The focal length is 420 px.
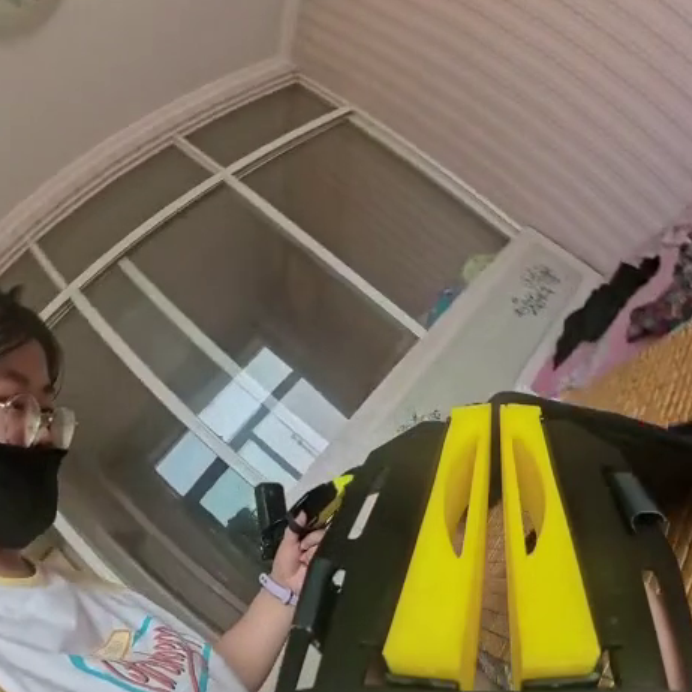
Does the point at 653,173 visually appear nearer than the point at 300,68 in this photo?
Yes

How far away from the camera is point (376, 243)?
91.11 inches

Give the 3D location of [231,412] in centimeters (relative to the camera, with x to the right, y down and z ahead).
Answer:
(-51.0, 27.5, 185.6)

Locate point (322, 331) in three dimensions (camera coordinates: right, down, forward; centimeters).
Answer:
(-11.3, -6.8, 205.9)

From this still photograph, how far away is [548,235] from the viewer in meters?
2.15

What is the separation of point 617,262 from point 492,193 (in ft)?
2.72

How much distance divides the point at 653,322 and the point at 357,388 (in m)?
1.30

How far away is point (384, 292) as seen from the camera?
2.18m

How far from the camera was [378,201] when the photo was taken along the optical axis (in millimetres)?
2432

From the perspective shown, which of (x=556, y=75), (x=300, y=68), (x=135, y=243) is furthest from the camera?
(x=300, y=68)

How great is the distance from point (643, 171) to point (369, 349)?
156.2 cm

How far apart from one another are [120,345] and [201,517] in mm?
849

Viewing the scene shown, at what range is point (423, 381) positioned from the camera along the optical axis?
1.70 m

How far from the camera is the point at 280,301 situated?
2111 mm

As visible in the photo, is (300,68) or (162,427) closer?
(162,427)

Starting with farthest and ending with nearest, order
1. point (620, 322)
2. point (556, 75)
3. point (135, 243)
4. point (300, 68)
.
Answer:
1. point (300, 68)
2. point (135, 243)
3. point (556, 75)
4. point (620, 322)

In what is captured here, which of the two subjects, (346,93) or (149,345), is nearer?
(149,345)

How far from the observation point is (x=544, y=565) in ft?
0.20

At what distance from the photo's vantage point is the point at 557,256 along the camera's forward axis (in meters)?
2.05

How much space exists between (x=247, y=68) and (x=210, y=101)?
380mm

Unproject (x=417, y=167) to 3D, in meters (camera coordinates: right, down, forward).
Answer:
(0.388, -1.129, 2.542)

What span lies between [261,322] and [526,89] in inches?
67.01

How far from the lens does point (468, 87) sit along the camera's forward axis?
78.41 inches
